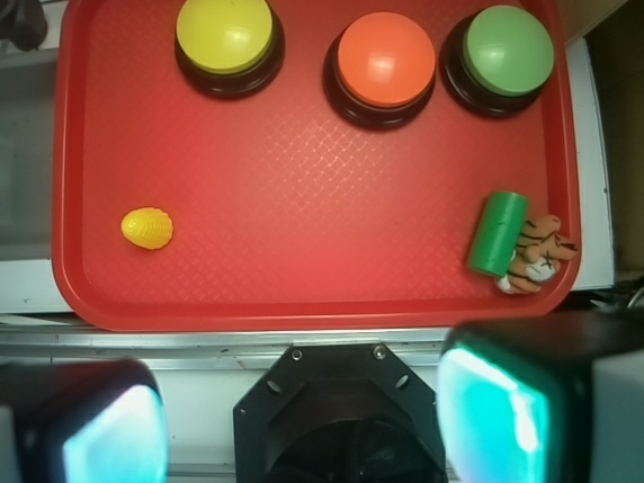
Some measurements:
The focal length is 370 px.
Question: Please report the distance between the lens and the spot at pixel (320, 338).
Answer: 28.5 cm

Question: ok so the spot at pixel (310, 454) and the spot at pixel (32, 171), which one is further away from the camera in this shot
Answer: the spot at pixel (32, 171)

Question: what is distance of the spot at pixel (194, 9) to the camera
Answer: 26.0 cm

Question: the spot at pixel (343, 249) further than 20 cm from cam
Answer: yes

Question: Quick one: depth of the spot at pixel (471, 50)?
Answer: 27.5 cm

Question: camera to the spot at pixel (23, 110) distance pls
Answer: 28.6 cm

Question: I'd like to know the distance between the spot at pixel (23, 110) and the spot at pixel (320, 338).
Answer: 31.2 cm

